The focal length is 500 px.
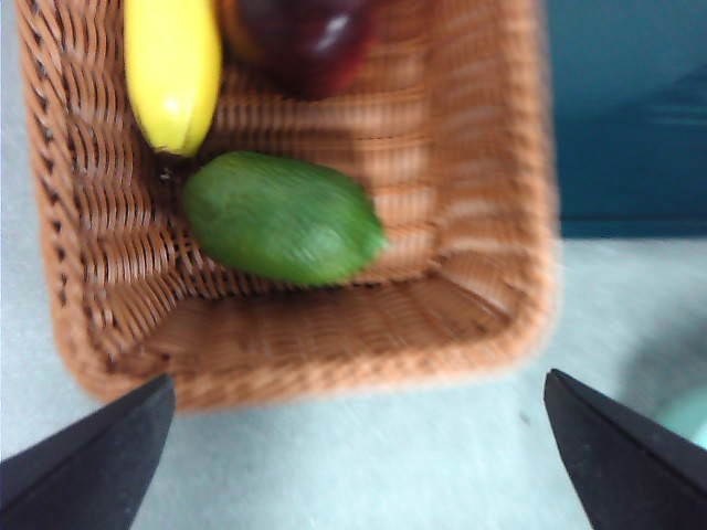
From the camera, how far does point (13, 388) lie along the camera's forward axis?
0.239m

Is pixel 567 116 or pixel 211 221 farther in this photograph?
pixel 567 116

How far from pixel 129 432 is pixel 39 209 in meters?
0.113

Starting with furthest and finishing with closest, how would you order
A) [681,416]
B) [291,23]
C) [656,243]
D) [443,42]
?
1. [656,243]
2. [681,416]
3. [443,42]
4. [291,23]

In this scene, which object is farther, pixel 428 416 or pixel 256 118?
pixel 428 416

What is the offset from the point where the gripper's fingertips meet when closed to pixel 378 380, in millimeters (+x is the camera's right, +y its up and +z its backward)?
(6, -16, -77)

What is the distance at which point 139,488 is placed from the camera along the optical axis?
0.107 m

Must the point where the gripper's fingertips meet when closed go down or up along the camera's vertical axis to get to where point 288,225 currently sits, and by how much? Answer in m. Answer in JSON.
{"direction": "up", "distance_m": 0.045}

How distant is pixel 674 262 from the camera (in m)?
0.289

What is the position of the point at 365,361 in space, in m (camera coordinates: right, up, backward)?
(0.001, -0.038, -0.198)

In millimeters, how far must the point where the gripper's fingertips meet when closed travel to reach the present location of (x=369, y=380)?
78

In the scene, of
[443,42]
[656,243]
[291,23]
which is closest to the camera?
[291,23]

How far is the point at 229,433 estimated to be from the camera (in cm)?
25.6

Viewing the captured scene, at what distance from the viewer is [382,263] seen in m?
0.254

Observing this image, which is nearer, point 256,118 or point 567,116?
point 256,118

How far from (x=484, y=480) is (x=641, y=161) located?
0.197 m

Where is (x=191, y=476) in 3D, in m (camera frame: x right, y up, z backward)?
(-0.086, -0.107, -0.255)

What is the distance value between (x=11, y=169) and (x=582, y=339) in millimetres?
304

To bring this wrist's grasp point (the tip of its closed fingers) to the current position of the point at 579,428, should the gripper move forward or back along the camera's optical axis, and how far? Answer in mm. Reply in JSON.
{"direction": "back", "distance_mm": 19}

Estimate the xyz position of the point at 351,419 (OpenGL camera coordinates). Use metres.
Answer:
(-0.005, -0.081, -0.265)

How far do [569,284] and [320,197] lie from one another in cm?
16.0

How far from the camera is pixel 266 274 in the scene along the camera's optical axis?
199mm

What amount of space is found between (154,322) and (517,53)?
18.7 centimetres

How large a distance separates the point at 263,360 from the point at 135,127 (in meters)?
0.111

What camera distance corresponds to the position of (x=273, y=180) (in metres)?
0.193

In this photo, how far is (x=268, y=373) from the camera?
193mm

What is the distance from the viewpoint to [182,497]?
255 mm
